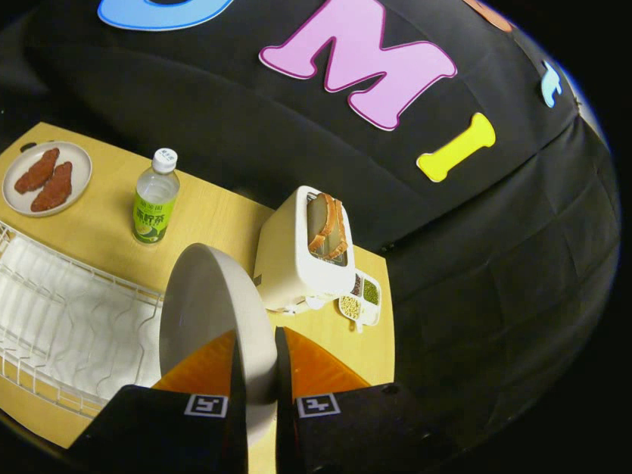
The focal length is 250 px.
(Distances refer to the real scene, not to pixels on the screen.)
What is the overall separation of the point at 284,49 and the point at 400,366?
132.1 cm

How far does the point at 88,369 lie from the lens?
0.177 m

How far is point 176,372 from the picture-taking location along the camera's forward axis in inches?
3.14

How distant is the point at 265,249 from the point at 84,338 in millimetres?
347

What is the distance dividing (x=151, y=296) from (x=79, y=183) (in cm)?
27.7

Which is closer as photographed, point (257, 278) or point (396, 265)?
point (257, 278)

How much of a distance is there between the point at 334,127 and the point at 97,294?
56.7 centimetres

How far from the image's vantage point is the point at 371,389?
0.073m

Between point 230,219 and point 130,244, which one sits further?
point 230,219

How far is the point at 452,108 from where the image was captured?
45.6cm

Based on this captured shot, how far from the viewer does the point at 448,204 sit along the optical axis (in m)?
0.820

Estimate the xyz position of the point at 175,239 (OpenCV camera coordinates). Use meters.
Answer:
(-0.242, 0.006, 0.384)

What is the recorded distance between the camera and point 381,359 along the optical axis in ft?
1.826

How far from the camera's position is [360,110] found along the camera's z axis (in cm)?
45.6

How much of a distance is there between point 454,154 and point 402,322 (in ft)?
2.642

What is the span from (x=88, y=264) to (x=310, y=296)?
351 millimetres

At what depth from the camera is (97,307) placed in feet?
0.765

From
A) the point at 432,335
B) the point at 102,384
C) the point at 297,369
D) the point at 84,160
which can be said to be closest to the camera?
the point at 297,369

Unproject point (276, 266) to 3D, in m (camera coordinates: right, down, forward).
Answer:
(-0.059, 0.051, 0.371)

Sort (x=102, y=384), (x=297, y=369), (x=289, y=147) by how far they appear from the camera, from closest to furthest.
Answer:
(x=297, y=369)
(x=102, y=384)
(x=289, y=147)

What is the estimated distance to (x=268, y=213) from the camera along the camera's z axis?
55.9 cm

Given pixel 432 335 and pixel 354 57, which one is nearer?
pixel 354 57

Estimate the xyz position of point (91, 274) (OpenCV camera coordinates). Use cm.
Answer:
(-31.8, 6.7, 24.7)
